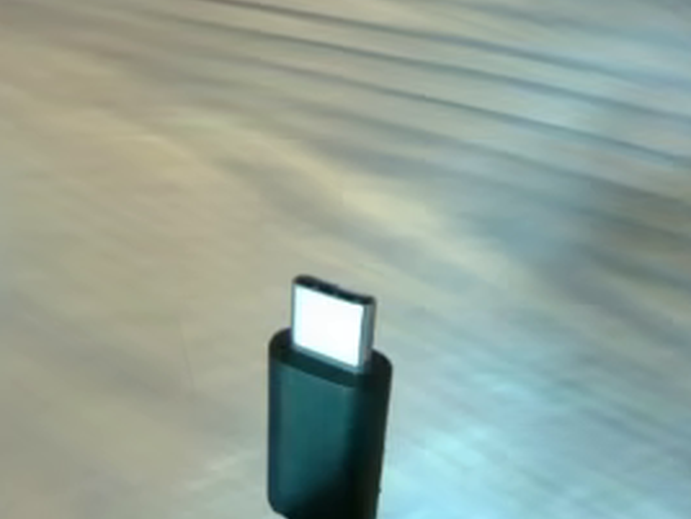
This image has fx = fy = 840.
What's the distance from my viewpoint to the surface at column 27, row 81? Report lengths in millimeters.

Around 205 mm

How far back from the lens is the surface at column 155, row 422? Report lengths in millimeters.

Around 216 mm

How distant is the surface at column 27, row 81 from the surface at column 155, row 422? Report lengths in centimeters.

Around 9.1 cm

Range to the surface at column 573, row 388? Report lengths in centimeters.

Around 16.6 cm

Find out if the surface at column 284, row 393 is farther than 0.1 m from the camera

Nope

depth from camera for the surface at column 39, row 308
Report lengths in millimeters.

Around 223 mm

